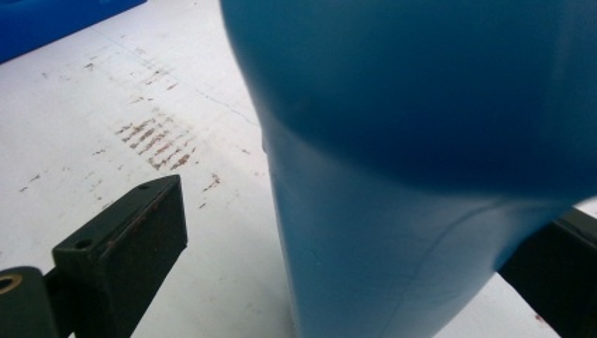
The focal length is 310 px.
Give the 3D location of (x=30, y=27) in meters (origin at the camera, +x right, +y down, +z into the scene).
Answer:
(-0.278, -0.148, 0.317)

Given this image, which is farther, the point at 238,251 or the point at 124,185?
the point at 124,185

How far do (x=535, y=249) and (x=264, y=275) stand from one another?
0.130m

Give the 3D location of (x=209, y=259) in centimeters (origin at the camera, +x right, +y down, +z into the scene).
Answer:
(-5.1, 5.2, 17.7)

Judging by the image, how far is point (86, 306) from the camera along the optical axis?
0.199 feet

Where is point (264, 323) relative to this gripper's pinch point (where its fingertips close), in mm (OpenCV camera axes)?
(-26, 70, 43)

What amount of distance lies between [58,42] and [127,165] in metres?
0.229

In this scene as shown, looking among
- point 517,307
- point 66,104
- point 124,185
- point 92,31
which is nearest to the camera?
point 517,307

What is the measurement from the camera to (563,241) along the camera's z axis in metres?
0.066

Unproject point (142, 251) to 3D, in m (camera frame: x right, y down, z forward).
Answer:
(-0.036, 0.019, 0.071)

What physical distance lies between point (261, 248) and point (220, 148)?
0.290 ft

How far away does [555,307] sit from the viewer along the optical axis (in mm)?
69

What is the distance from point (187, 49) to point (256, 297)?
266mm

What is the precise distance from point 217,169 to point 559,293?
19.1 centimetres

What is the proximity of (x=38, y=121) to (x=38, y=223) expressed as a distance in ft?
0.359

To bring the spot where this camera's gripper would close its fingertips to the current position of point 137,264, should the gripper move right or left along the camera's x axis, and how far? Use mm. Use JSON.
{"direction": "left", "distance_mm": 45}

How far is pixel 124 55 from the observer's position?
1.041 feet

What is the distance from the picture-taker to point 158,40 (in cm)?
33.5

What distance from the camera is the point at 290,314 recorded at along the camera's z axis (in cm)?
15.8

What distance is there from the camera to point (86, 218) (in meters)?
0.196

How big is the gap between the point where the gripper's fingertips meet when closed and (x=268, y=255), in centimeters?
8.2

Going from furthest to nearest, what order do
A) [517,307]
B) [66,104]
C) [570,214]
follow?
[66,104] → [517,307] → [570,214]

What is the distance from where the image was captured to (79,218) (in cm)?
19.6

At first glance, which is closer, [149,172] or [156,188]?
[156,188]

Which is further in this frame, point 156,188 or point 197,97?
point 197,97

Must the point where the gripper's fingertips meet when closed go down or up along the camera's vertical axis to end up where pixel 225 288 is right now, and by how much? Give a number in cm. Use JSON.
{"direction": "down", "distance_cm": 5.6}

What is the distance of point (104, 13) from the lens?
14.34 inches
